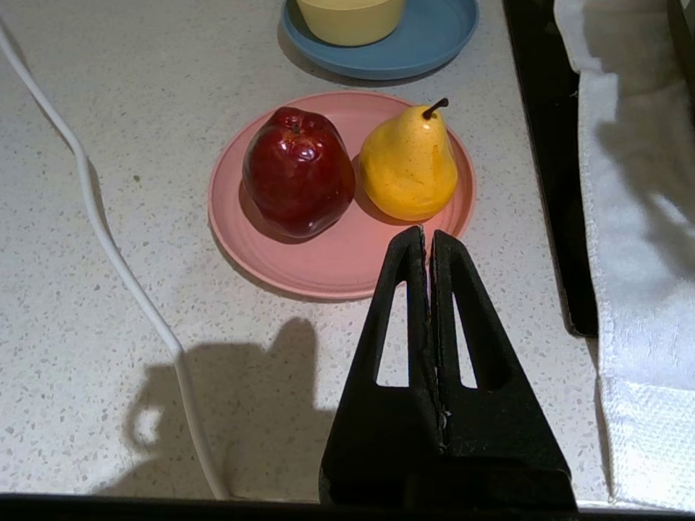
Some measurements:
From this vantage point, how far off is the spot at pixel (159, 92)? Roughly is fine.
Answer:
458 millimeters
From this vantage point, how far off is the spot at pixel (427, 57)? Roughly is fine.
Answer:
462 millimeters
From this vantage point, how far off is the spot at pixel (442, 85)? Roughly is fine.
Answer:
453 millimeters
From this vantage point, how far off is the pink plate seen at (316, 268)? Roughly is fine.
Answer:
343 millimeters
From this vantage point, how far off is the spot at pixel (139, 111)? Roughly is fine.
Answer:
445 millimeters
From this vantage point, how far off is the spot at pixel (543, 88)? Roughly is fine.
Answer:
439 millimeters
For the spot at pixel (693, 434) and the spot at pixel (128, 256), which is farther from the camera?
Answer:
the spot at pixel (128, 256)
